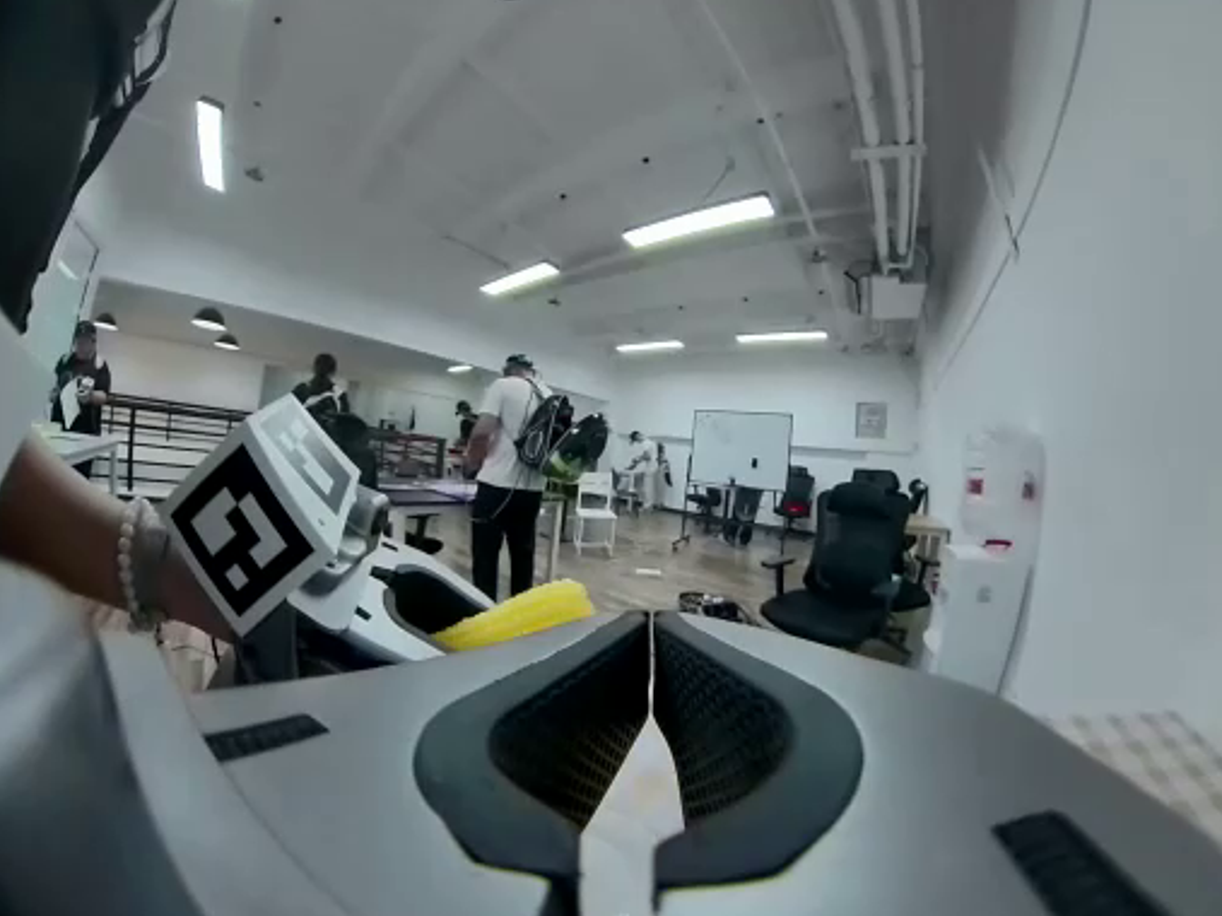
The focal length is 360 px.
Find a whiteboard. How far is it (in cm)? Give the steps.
Pixel: (741, 449)
Edges: (692, 444), (790, 453)
Size in pixels = √((790 − 692)² + (453 − 444)²) = 98 px
Actual size ≈ 114.9 cm
Depth = focal length × actual size ÷ size in pixels = 360 × 114.9 ÷ 98 = 422.1 cm
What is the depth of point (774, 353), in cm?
568.9
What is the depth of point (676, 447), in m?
5.89
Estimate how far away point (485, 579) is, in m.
1.84
